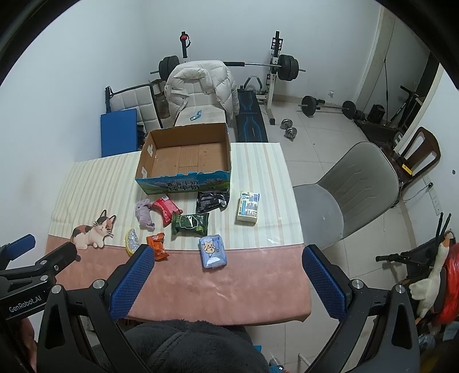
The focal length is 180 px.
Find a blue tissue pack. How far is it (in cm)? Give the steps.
Pixel: (213, 251)
Edge pixels: (209, 235), (215, 268)
Size in pixels = √((215 − 209)² + (268 − 235)²) = 34 px
Actual size ≈ 10.4 cm
Depth = focal length × actual size ÷ size in pixels = 180 × 10.4 ÷ 34 = 55.1 cm
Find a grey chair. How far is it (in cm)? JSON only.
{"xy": [352, 186], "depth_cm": 79.1}
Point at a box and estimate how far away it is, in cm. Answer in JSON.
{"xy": [186, 156], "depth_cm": 73.5}
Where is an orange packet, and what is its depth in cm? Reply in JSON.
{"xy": [157, 244], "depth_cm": 51.8}
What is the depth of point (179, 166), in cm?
70.9
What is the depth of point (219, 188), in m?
0.641
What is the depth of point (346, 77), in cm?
167.4
